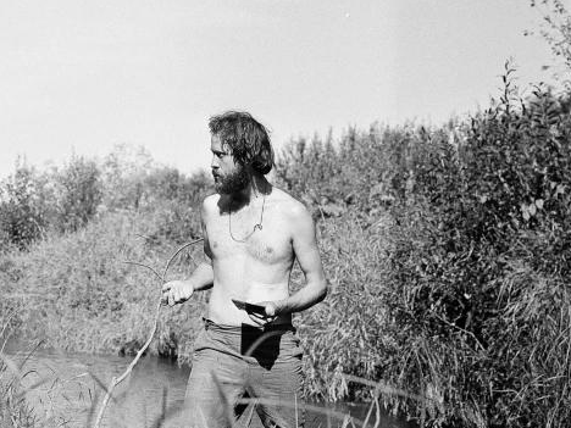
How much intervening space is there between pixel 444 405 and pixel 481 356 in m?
0.97

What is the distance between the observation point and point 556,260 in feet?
32.1

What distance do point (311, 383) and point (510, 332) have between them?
374cm

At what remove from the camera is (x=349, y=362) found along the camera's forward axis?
1213 cm

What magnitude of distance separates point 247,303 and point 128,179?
106 ft

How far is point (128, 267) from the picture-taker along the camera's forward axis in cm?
1890

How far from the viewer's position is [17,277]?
20648 millimetres

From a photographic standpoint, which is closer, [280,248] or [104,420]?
[280,248]

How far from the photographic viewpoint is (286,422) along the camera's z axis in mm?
4449

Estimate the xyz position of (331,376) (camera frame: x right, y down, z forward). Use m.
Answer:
(0.56, 1.99, 12.81)

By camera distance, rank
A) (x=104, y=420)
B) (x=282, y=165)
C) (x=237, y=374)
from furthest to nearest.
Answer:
(x=282, y=165) → (x=104, y=420) → (x=237, y=374)

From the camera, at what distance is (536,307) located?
918cm

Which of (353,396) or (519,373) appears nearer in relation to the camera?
(519,373)

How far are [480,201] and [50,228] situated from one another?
1649 cm

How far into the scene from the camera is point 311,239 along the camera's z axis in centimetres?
469

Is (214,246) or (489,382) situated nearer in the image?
(214,246)

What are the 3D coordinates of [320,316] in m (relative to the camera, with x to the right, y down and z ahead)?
(0.42, 1.25, 12.72)

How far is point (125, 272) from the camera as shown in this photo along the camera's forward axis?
19.1 m

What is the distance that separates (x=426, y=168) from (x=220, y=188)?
7.04 meters

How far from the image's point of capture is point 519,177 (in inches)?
427

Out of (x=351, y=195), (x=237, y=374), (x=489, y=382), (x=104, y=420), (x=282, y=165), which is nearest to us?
(x=237, y=374)

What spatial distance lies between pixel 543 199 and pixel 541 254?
92 cm

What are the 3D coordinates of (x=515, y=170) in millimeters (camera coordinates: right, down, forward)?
(2395, -458, 10907)
